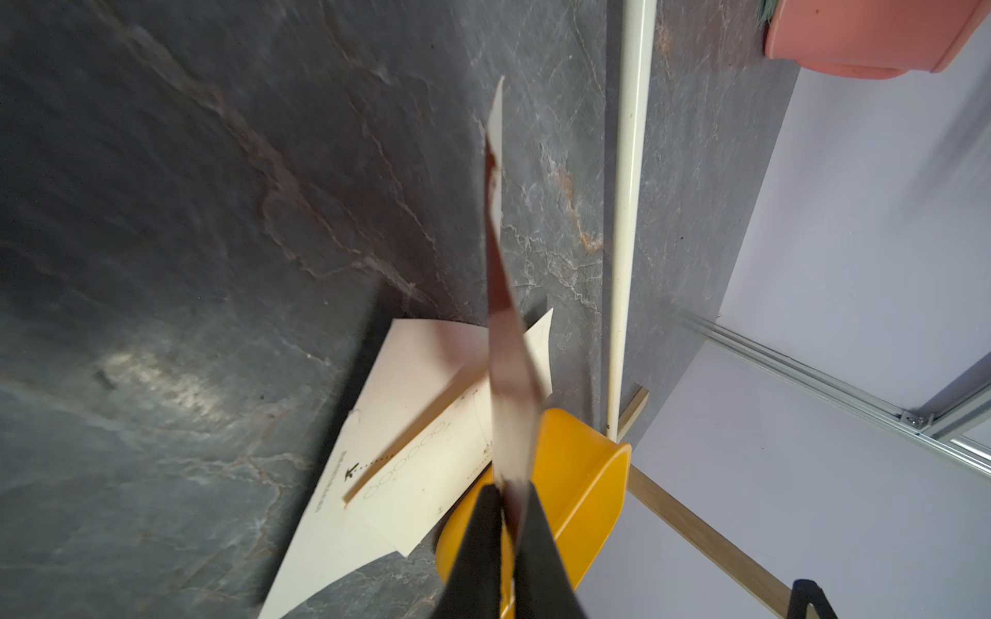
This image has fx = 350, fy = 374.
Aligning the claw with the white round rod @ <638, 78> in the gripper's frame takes seven centimetres right and ten centimetres up.
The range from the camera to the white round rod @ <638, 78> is seventeen centimetres.
